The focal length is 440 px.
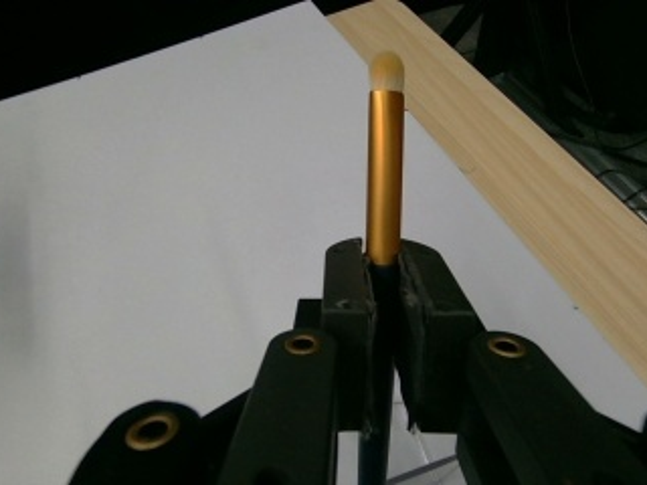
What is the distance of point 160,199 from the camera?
33.7 cm

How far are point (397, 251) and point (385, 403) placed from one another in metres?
0.032

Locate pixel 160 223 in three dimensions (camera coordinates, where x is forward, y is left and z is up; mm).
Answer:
(324, 118, 14)

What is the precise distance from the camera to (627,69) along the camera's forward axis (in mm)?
1189

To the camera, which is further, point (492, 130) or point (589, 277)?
point (492, 130)

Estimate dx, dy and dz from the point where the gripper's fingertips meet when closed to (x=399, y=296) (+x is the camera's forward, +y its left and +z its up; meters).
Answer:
(-0.021, -0.004, -0.005)

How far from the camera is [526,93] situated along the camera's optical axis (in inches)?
54.79

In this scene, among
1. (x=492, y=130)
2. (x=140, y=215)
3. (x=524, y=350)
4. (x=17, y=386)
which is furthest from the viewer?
(x=492, y=130)

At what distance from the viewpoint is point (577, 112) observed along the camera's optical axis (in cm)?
131.5

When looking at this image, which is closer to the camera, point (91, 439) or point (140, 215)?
point (91, 439)

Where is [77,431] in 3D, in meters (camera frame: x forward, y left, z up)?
(0.247, 0.137, -0.105)

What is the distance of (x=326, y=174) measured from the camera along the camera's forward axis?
0.333 metres

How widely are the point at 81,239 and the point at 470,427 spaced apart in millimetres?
324

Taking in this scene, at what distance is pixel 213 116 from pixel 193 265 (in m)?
0.150

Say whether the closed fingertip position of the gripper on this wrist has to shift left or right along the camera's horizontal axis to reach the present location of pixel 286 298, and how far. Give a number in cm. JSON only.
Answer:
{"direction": "left", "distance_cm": 3.5}

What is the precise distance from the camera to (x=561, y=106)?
1.290 meters

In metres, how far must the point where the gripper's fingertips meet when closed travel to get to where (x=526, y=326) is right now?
0.185

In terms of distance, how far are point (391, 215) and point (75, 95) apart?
426 millimetres

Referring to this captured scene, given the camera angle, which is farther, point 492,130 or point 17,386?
point 492,130

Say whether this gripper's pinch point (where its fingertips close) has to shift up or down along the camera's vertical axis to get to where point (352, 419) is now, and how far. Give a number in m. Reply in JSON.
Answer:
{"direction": "down", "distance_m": 0.025}

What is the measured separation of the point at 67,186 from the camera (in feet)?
1.159

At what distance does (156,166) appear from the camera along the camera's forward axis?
35.6 centimetres

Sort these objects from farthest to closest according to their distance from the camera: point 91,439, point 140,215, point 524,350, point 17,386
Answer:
point 140,215, point 17,386, point 91,439, point 524,350

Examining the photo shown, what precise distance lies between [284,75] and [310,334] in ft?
1.219

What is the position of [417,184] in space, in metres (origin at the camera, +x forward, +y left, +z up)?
(0.319, -0.069, 0.042)

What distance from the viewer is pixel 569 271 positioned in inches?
11.66

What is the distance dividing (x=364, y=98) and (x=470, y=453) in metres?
0.346
